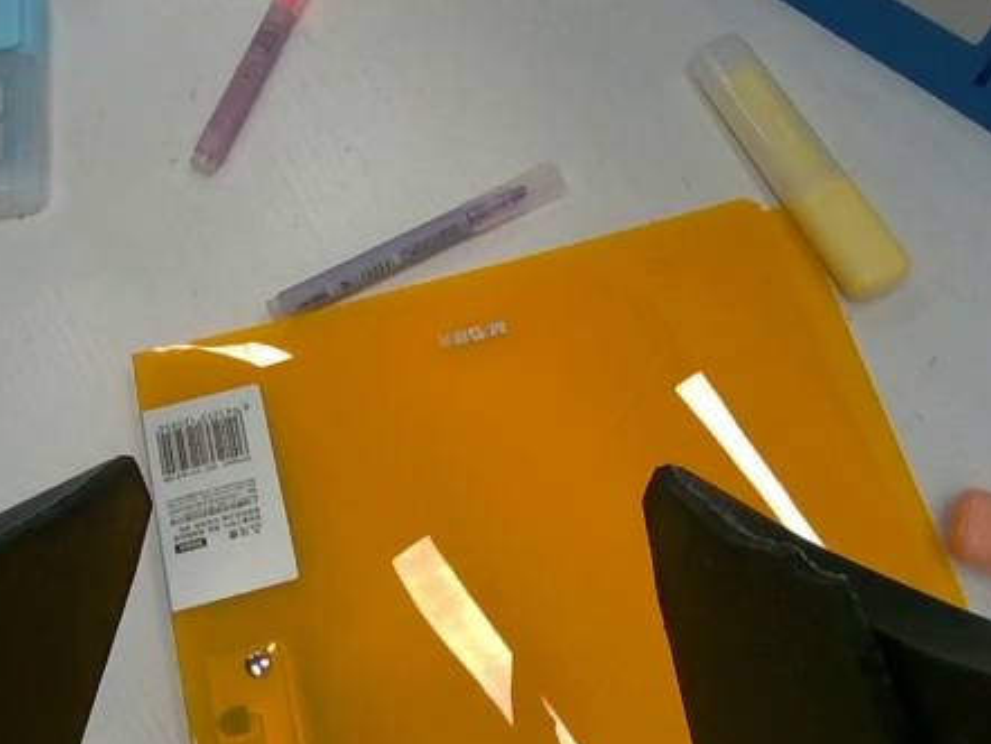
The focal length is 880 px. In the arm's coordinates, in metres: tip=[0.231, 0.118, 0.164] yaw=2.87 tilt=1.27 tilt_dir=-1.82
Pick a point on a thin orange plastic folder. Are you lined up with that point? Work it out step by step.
Thin orange plastic folder: at (566, 512)
Going straight down, the gripper lands at: (441, 605)
Gap right in the image ≈ 0.041 m
Gap up in the image ≈ 0.030 m
Image right, in the arm's axes = (cos(yaw), sin(yaw)) = (cos(2.87), sin(2.87)) = (-0.963, 0.268)
Image up, in the arm's axes = (-sin(yaw), cos(yaw)) = (-0.268, -0.963)
Move = gap right * image right + gap up * image up = 0.041 * (-0.963, 0.268) + 0.030 * (-0.268, -0.963) = (-0.048, -0.018) m
Goal = tip + move = (0.231, 0.118) + (-0.048, -0.018) = (0.183, 0.100) m
Length of the move = sqrt((-0.048)^2 + (-0.018)^2) = 0.051 m
Lined up (within 0.02 m)? 0.051 >= 0.02, so no
